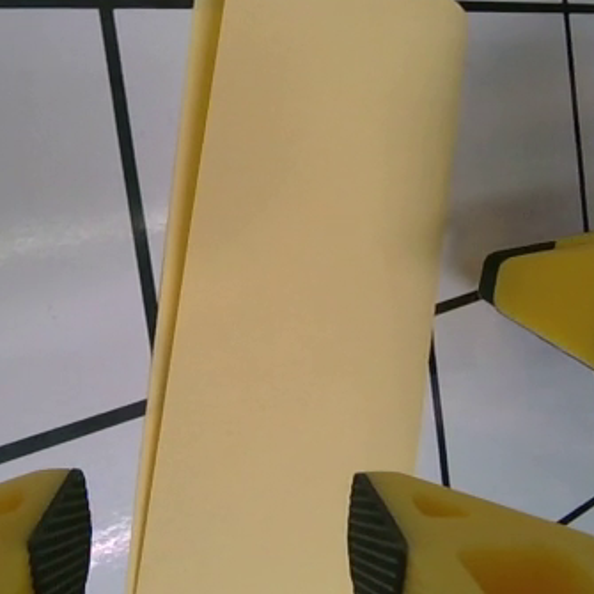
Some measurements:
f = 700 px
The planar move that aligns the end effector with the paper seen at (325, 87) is 3.2 cm right and 2.2 cm up.
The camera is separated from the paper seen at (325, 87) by 20.7 cm.
